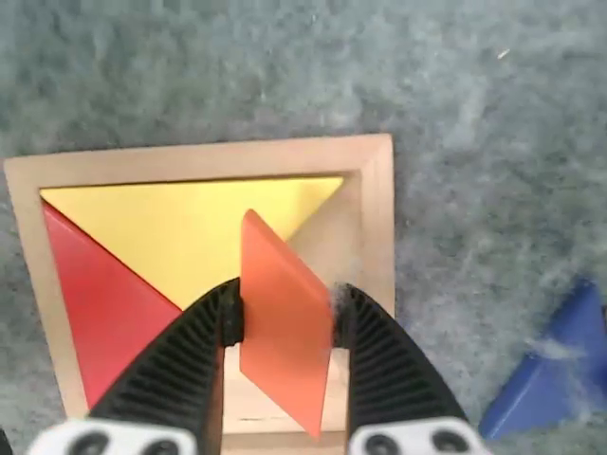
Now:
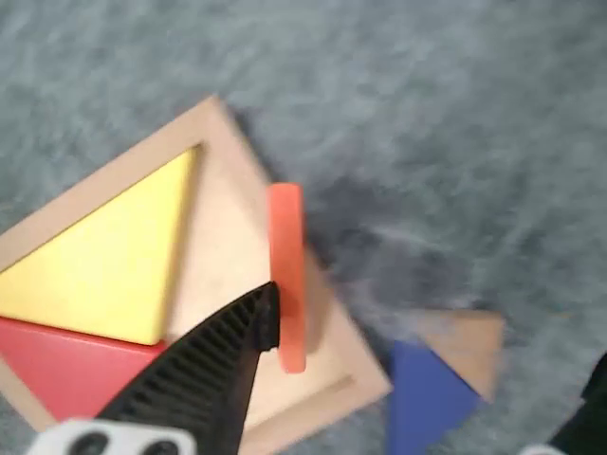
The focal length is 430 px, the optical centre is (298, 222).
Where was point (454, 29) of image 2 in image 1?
out of view
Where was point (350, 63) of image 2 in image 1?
out of view
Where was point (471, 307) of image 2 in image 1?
out of view
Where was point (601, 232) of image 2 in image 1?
out of view
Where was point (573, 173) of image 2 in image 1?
out of view
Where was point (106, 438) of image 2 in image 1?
on the gripper
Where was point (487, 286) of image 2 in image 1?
out of view
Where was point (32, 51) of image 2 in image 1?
out of view
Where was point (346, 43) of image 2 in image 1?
out of view
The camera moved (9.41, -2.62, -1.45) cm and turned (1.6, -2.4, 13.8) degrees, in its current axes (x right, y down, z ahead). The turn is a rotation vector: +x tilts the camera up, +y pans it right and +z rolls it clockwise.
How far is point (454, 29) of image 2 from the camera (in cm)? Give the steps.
Match in image 1: out of view, so can't triangulate
Depth by eye ≈ 13.3 cm
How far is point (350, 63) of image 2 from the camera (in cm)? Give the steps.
Match in image 1: out of view, so can't triangulate
Depth by eye ≈ 13.7 cm
